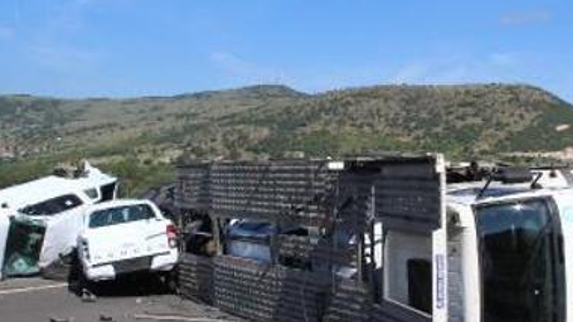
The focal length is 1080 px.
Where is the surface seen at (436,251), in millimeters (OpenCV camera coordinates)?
(1294, 784, 9335)

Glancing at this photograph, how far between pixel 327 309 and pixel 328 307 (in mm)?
43

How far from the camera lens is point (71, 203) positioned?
839 inches

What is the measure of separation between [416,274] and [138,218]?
351 inches

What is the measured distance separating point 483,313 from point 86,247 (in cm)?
939

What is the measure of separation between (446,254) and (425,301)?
2.41ft

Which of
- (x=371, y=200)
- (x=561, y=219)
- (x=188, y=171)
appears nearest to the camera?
(x=561, y=219)

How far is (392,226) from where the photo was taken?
1069 centimetres

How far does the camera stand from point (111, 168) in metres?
57.3

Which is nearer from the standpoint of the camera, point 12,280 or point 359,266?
point 359,266

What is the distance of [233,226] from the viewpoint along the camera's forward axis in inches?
639

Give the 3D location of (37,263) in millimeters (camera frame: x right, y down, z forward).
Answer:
(-4738, 1948, 20966)

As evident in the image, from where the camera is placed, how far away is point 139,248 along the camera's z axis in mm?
17671

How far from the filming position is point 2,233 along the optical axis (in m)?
20.4

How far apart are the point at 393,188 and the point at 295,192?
3102 millimetres

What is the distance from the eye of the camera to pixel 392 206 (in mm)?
10662

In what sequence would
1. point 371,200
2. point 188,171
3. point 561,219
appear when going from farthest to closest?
point 188,171 → point 371,200 → point 561,219

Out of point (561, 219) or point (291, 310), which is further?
point (291, 310)

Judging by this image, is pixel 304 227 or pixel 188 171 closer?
pixel 304 227

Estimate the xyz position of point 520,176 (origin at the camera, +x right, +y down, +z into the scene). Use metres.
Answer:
(2.32, 0.15, 10.65)

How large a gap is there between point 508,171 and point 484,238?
4.46 feet

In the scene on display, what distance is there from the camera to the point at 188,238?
17908mm

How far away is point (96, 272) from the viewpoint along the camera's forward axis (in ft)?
57.4
